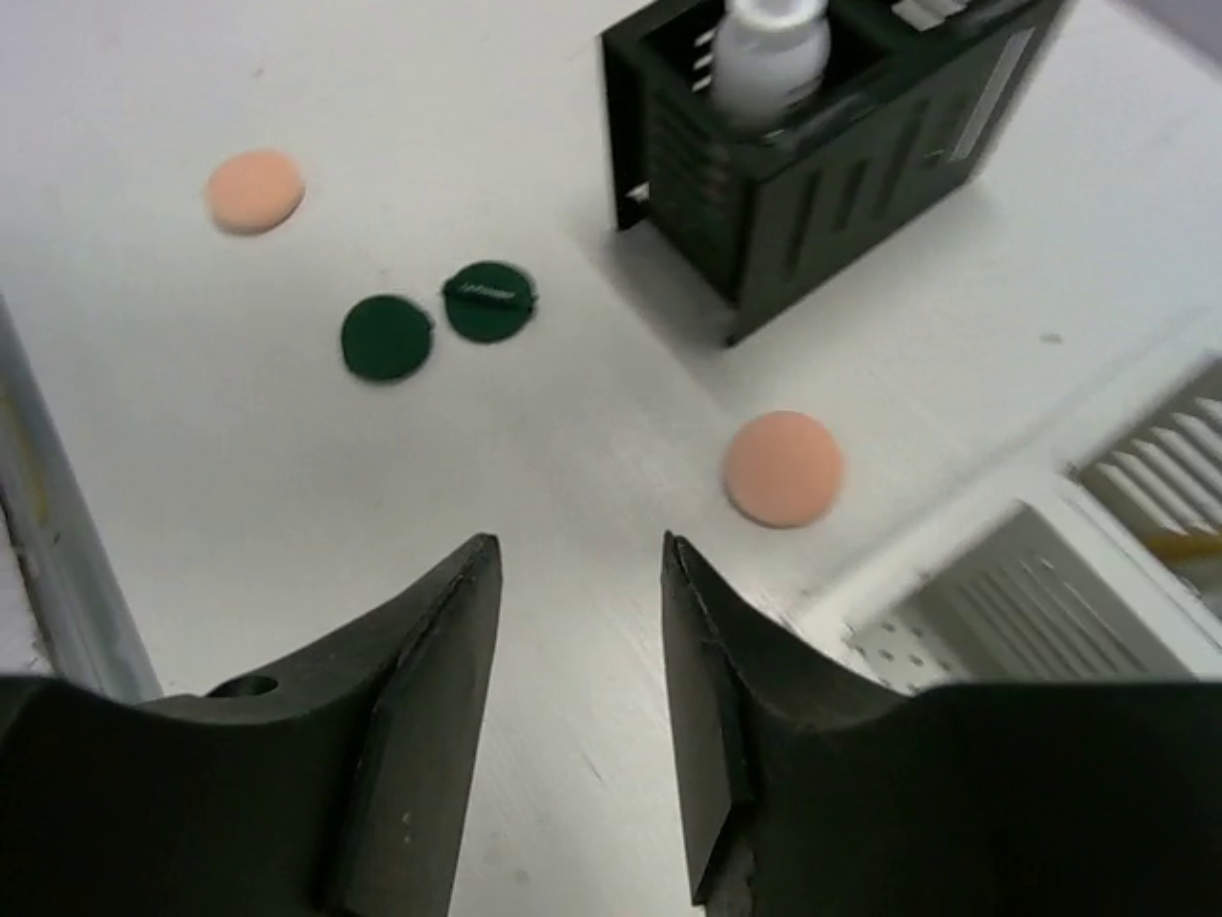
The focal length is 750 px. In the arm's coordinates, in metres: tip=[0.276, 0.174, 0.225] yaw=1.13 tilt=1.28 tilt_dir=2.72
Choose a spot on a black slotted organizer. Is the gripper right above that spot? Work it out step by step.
Black slotted organizer: at (774, 211)
Spot straight below the gripper: (617, 683)
Offset right in the image ≈ 0.069 m
Offset up in the image ≈ 0.180 m
Image right, in the arm's axes = (cos(yaw), sin(yaw)) = (cos(1.13), sin(1.13)) = (0.427, 0.904)
Image up, in the arm's axes = (-sin(yaw), cos(yaw)) = (-0.904, 0.427)
Move = offset right × image right + offset up × image up = 0.069 × (0.427, 0.904) + 0.180 × (-0.904, 0.427) = (-0.133, 0.139) m
New position = tip + move = (0.276, 0.174) + (-0.133, 0.139) = (0.143, 0.313) m
Distance to move = √((-0.133)² + 0.139²) = 0.192 m
Lined up (within 0.02 m)? 0.192 ≥ 0.02, so no
